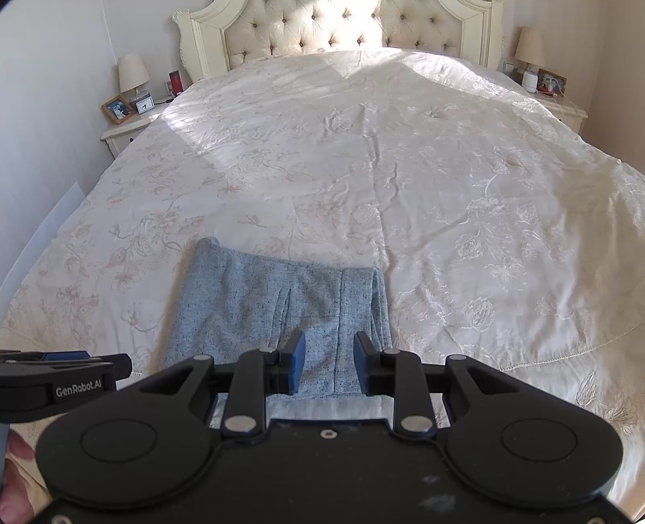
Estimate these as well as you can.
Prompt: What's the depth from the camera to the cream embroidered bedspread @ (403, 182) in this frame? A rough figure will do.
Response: The cream embroidered bedspread @ (403, 182) lies at roughly 58 centimeters from the camera.

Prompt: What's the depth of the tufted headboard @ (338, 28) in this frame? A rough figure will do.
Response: The tufted headboard @ (338, 28) lies at roughly 126 centimeters from the camera.

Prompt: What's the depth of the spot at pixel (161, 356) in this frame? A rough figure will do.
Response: The spot at pixel (161, 356) lies at roughly 36 centimeters from the camera.

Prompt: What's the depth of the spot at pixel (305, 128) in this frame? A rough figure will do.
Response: The spot at pixel (305, 128) lies at roughly 80 centimeters from the camera.

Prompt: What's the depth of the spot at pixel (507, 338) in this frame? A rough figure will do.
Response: The spot at pixel (507, 338) lies at roughly 35 centimeters from the camera.

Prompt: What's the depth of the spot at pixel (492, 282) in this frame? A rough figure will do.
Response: The spot at pixel (492, 282) lies at roughly 42 centimeters from the camera.

